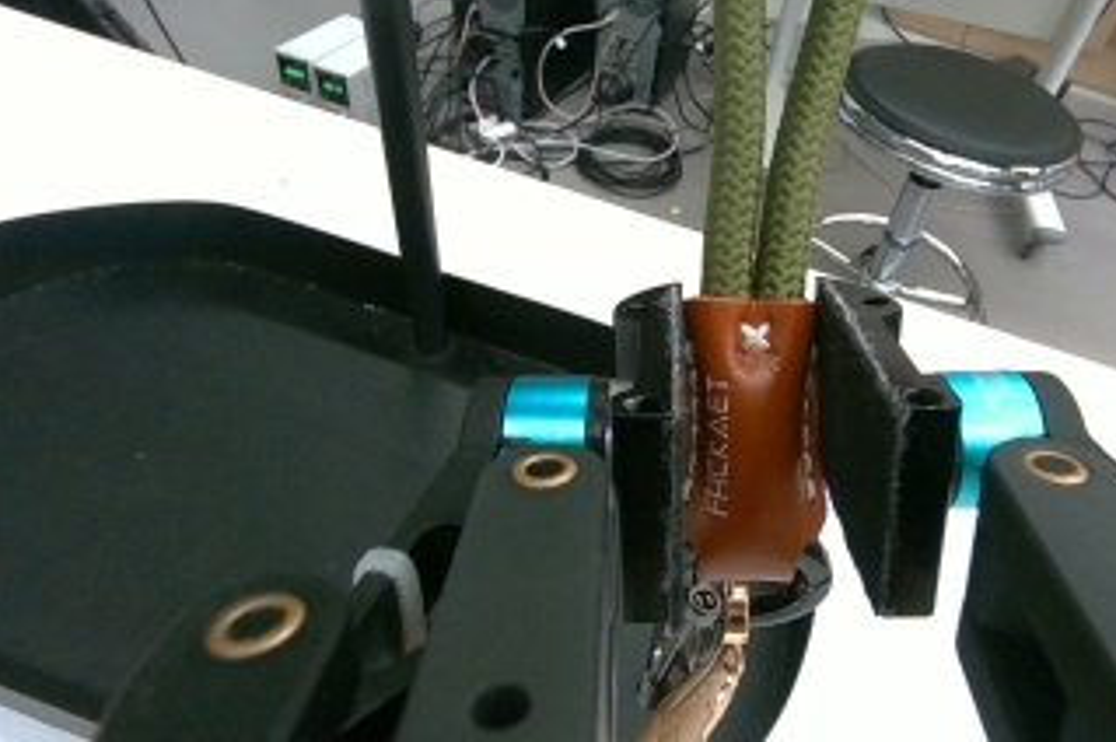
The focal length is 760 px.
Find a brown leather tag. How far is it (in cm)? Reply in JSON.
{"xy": [746, 446], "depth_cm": 8.7}
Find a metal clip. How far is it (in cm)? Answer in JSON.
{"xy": [694, 680], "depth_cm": 9.4}
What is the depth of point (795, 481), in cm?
8.8
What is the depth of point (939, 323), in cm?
34.5
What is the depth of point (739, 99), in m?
0.08
